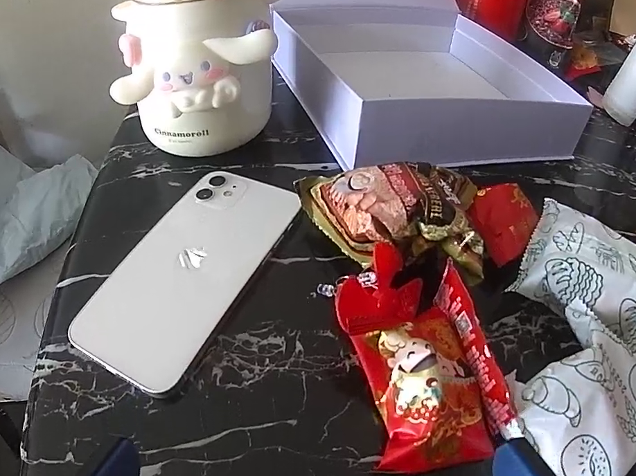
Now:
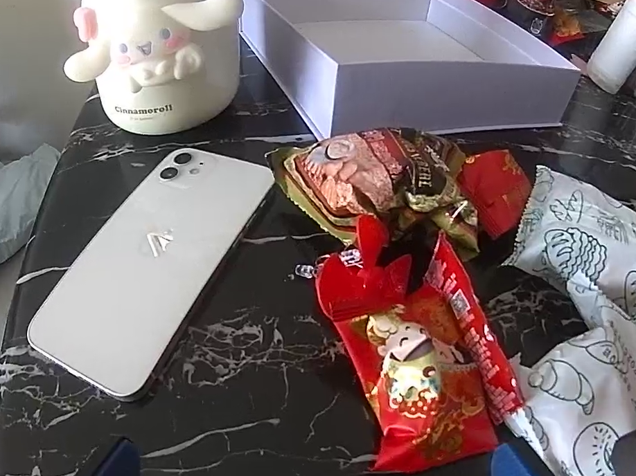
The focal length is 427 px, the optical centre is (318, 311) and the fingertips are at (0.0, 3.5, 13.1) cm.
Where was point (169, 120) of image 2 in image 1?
[205, 143]
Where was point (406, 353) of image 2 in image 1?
[412, 366]
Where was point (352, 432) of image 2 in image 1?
[361, 435]
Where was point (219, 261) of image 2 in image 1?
[249, 277]
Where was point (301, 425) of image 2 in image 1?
[316, 427]
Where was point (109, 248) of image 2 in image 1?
[147, 259]
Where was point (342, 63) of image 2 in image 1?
[367, 100]
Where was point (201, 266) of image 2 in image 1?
[232, 281]
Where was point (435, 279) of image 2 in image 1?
[443, 302]
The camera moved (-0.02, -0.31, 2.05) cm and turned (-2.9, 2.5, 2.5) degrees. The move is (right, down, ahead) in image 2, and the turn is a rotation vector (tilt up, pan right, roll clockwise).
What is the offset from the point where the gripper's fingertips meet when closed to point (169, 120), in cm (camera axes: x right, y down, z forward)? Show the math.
Same point in image 1: (205, 143)
Lens distortion: too large to triangulate
Depth: about 23.3 cm
Right of the camera: about -9.2 cm
Down from the camera: about -11.8 cm
Offset = (right, down, depth) - fingertips = (-9.2, -11.8, 23.3) - (0.0, 3.5, 13.1) = (-9.2, -15.3, 10.2) cm
Between the fingers? no
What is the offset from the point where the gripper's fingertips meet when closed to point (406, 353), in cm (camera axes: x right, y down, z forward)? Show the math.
Same point in image 1: (412, 366)
Lens distortion: small
Corrected for the turn = (412, 366) rotated by (2.9, -2.5, -2.5) degrees = (394, 340)
Shift in y = 340 - 353 = -13 px
Pixels from centre = 340 - 311 = 29 px
Depth = (focal length * move down - pixels from centre * move ahead) / shift = (427 * (-0.31) - 29 * 2.05) / (-13) = (-132.37 - 59.45) / (-13) = -191.82 / (-13) = 14.8 cm
Right of the camera = (x - centre x) * depth / focal length = (406 - 318) * 14.8 / 427 = 3.1 cm
Down from the camera = (y - centre y) * depth / focal length = (353 - 311) * 14.8 / 427 = 1.5 cm
Offset = (right, down, depth) - fingertips = (3.1, 1.5, 14.8) - (0.0, 3.5, 13.1) = (3.1, -2.0, 1.7) cm
Between the fingers? no
